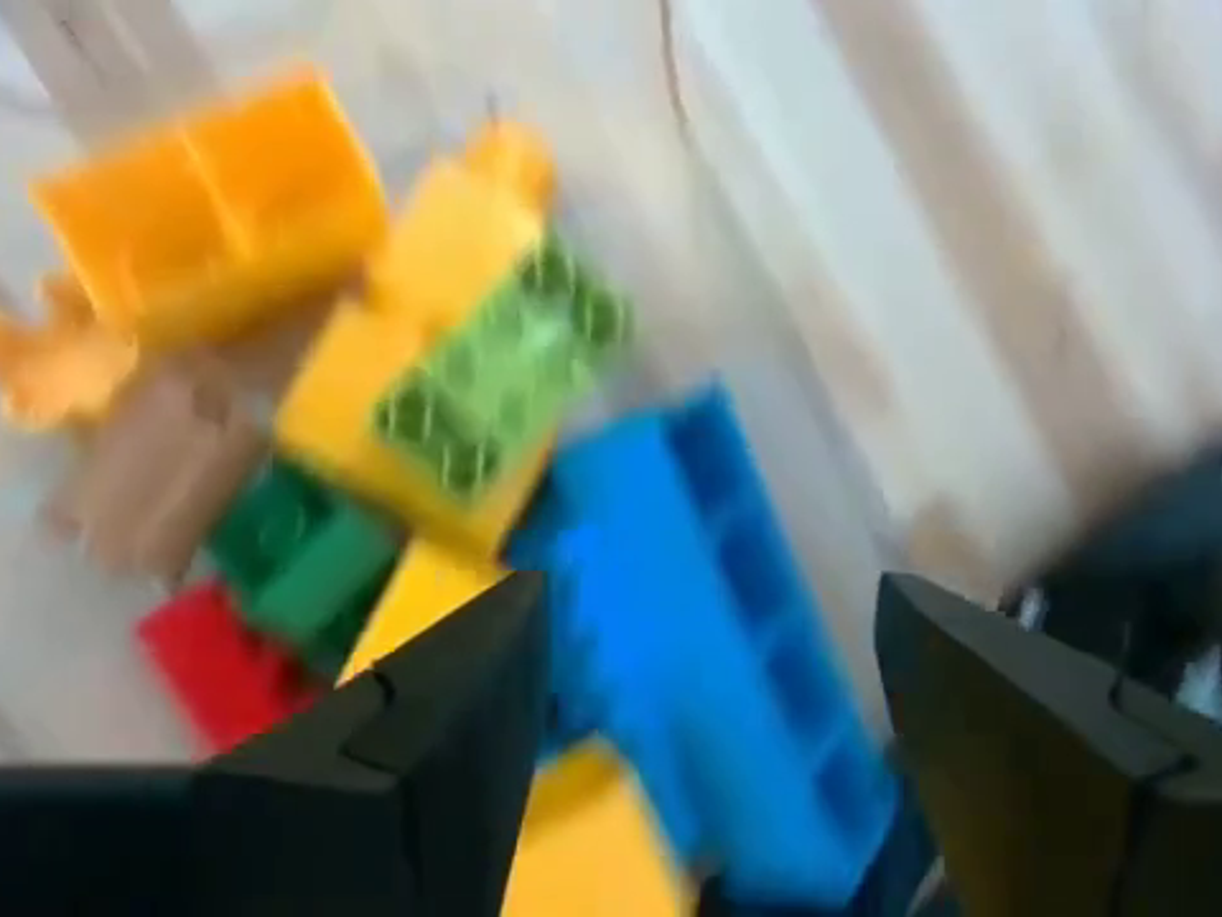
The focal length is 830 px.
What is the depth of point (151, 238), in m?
0.174
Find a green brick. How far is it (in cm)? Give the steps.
Pixel: (477, 403)
Opposite edges: (417, 460), (600, 284)
Size in the image = sqrt((600 - 417)^2 + (460 - 284)^2) = 254 px
True size ≈ 6.1 cm
Depth = focal length * true size / size in the image = 830 * 6.1 / 254 = 19.9 cm
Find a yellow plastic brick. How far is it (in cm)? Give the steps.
Pixel: (217, 217)
Opposite edges: (83, 281), (364, 155)
Size in the image = sqrt((364 - 83)^2 + (281 - 155)^2) = 308 px
True size ≈ 6.4 cm
Depth = focal length * true size / size in the image = 830 * 6.4 / 308 = 17.2 cm
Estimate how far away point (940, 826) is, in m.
0.088
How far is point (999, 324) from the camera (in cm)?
29.8
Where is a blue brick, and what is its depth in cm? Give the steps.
Pixel: (698, 671)
Opposite edges: (597, 719), (819, 623)
Size in the image = sqrt((819 - 597)^2 + (719 - 623)^2) = 242 px
True size ≈ 6.1 cm
Depth = focal length * true size / size in the image = 830 * 6.1 / 242 = 20.9 cm
